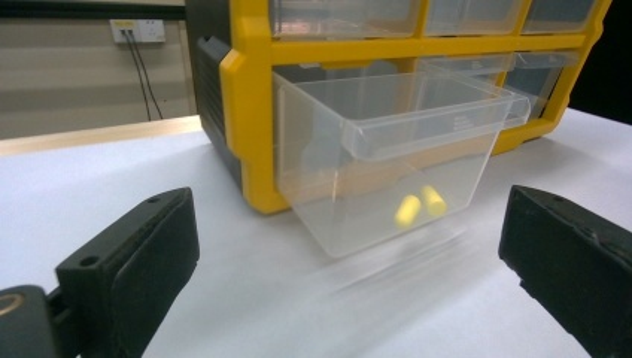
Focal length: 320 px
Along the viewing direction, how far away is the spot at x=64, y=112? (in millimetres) 1172
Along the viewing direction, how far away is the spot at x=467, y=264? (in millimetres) 208
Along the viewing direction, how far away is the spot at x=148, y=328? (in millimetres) 67
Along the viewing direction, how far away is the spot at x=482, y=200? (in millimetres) 273
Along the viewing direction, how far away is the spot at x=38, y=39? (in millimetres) 1050
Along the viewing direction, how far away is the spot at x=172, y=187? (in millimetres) 260
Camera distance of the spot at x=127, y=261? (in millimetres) 61
